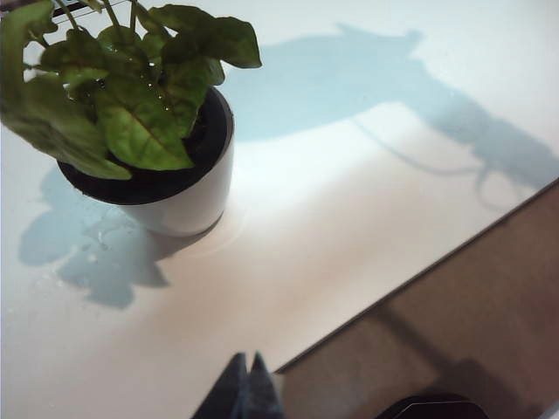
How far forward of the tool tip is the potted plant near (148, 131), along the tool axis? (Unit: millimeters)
about 167 millimeters
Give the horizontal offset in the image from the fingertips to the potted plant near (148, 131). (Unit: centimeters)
left by 7.5 centimeters
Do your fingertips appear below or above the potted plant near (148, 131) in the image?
below
